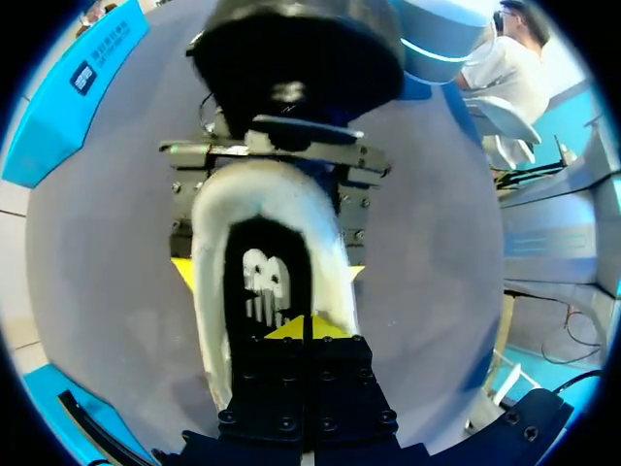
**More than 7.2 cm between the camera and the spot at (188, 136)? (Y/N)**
Y

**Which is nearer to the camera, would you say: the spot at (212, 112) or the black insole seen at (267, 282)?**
the black insole seen at (267, 282)

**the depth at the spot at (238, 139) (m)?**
about 0.096 m

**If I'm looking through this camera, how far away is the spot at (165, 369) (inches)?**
about 5.6 in

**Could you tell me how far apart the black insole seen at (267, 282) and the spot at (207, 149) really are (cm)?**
about 8.7 cm

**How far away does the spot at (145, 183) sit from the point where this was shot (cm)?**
about 15.4 cm

